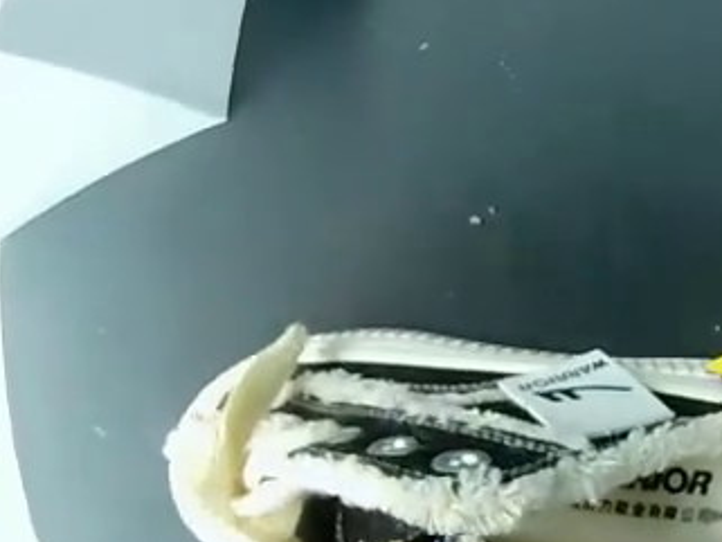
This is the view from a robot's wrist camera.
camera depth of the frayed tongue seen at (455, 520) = 3 inches
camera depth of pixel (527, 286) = 6 inches
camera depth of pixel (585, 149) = 6 inches
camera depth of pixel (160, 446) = 10 inches
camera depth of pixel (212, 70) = 9 inches
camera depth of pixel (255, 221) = 9 inches
